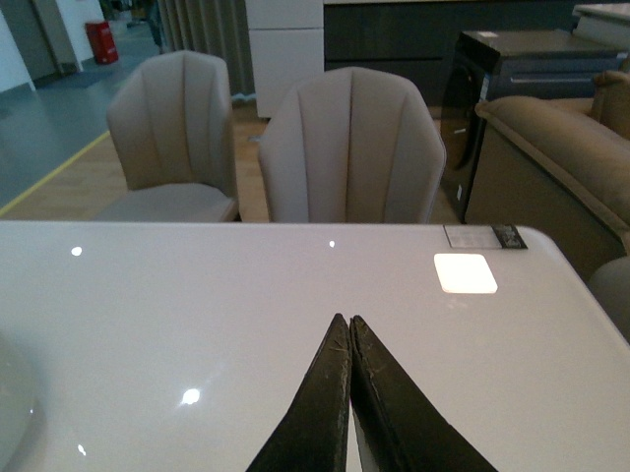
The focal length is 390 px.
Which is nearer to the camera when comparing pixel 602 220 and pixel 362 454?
pixel 362 454

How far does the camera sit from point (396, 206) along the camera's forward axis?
1.033m

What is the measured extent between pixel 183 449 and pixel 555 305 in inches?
21.72

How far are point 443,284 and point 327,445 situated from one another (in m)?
0.614

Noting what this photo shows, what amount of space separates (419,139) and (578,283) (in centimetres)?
48.6

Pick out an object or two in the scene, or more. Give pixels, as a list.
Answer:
- table (148, 315)

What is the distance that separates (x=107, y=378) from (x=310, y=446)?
52.4 centimetres

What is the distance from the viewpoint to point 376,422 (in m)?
0.071

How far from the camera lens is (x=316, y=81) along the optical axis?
38.31 inches

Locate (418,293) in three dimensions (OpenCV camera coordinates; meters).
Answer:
(0.164, 0.084, 0.621)

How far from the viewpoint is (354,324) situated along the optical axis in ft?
0.314

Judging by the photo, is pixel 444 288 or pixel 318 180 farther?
pixel 318 180

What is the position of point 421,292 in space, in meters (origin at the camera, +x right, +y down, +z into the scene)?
(0.169, 0.082, 0.623)

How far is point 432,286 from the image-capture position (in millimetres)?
633

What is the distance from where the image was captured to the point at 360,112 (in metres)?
0.988

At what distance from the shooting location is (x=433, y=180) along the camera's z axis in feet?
3.164

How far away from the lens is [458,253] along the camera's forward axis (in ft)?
2.322

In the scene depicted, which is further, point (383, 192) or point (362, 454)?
point (383, 192)
